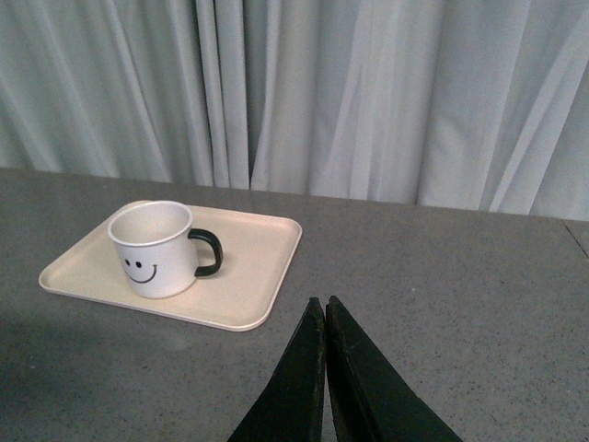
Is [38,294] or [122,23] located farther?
[122,23]

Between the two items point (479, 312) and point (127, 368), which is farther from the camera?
point (479, 312)

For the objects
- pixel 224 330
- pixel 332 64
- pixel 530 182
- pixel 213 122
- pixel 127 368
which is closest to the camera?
pixel 127 368

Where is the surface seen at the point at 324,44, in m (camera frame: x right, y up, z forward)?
(0.041, 0.253, 0.510)

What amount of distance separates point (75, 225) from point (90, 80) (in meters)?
0.265

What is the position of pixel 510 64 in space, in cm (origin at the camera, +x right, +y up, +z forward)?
(27.1, 20.2, 45.7)

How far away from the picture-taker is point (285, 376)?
0.069 metres

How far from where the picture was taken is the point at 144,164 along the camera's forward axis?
731 mm

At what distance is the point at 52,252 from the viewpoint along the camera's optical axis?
20.77 inches

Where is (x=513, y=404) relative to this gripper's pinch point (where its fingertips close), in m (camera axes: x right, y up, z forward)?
(0.188, -0.138, 0.224)

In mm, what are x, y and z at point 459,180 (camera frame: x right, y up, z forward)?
(261, 70, 579)

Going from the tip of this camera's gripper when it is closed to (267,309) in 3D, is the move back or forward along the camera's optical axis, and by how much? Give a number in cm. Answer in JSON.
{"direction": "forward", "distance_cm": 31.8}

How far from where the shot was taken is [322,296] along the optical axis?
1.466 ft

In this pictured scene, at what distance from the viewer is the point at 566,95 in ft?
1.536

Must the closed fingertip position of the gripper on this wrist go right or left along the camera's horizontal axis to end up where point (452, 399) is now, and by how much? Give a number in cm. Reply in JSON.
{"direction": "right", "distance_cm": 13.5}

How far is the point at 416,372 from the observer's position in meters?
0.353

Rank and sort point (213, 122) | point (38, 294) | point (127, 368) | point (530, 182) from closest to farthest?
point (127, 368), point (38, 294), point (530, 182), point (213, 122)

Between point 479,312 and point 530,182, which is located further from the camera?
point 530,182

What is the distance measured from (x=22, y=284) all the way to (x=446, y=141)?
24.39 inches

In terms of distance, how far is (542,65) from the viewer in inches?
18.05

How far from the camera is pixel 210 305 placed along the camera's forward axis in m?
0.433

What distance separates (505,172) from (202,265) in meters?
0.469

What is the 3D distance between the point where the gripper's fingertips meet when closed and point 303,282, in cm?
37.2

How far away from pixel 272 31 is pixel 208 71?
0.130 metres

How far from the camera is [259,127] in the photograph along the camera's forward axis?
62.5cm

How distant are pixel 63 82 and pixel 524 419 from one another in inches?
31.61

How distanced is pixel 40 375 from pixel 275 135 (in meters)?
0.457
